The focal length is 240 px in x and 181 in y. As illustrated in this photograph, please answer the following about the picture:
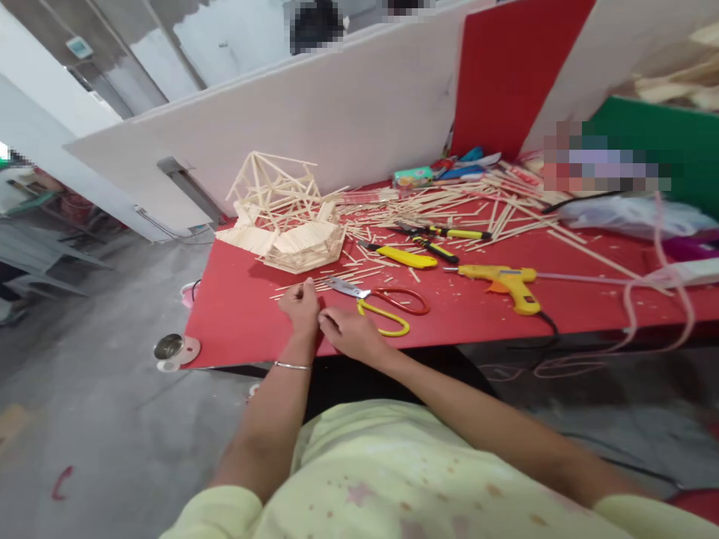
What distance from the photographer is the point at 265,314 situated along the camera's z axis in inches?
19.52

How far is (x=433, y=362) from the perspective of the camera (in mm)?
621

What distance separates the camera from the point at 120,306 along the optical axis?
53.92 inches

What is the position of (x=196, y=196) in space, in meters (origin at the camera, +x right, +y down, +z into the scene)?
(-0.478, -0.294, 0.604)

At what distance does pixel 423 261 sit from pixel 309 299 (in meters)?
0.25

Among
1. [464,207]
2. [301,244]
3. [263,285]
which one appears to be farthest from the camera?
[464,207]

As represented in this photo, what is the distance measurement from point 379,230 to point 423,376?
1.351 ft

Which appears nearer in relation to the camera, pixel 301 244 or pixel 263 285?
pixel 301 244

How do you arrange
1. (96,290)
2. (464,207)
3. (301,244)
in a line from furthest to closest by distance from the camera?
(96,290), (464,207), (301,244)

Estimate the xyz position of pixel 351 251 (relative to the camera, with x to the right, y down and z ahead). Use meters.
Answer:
(-0.022, -0.056, 0.569)

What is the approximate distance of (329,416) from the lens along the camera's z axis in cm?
39.3

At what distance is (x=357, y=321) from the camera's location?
0.37 meters

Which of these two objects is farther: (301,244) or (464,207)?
(464,207)

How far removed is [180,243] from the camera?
6.557ft

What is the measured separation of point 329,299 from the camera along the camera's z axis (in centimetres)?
47.9

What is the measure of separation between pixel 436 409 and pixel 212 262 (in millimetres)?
599

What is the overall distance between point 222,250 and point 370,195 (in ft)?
1.52

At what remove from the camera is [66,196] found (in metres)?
1.86

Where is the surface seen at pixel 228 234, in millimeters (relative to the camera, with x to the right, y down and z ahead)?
(-261, -94, 428)

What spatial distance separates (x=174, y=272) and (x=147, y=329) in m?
0.64

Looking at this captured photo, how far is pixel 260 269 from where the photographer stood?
566 mm

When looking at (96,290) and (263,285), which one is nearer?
(263,285)

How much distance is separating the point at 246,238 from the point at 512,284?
0.47 m
